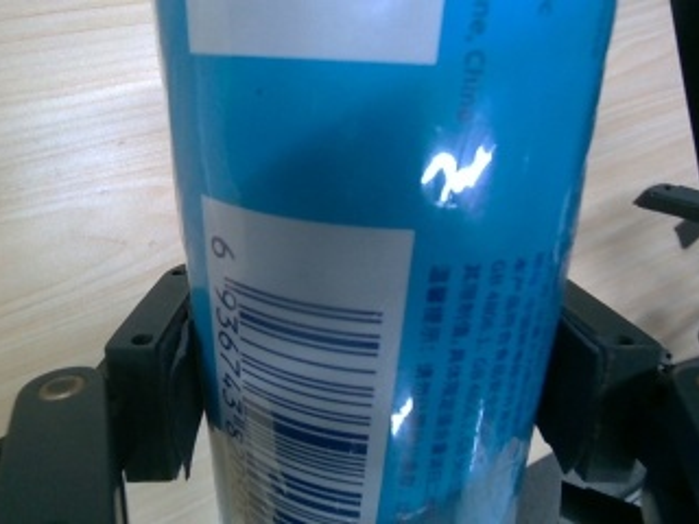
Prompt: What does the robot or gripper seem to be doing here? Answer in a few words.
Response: Gripping or picking up an object

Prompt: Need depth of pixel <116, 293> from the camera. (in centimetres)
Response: Maybe 24.2 centimeters.

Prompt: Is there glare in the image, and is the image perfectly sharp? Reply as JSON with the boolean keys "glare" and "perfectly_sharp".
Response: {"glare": true, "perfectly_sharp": false}

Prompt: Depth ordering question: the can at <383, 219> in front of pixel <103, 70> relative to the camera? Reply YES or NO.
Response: YES

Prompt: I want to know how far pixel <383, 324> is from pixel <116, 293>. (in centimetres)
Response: Around 22.5 centimeters.

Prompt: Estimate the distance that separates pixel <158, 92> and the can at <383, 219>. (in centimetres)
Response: Roughly 23.2 centimeters.

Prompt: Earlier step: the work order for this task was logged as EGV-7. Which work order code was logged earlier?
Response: EGV-7

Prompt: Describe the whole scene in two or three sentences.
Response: A shiny blue cylindrical container with a barcode and printed text fills the middle of the view. Black gripper jaws sit on either side of it. Behind it is a pale surface with a wood grain pattern.

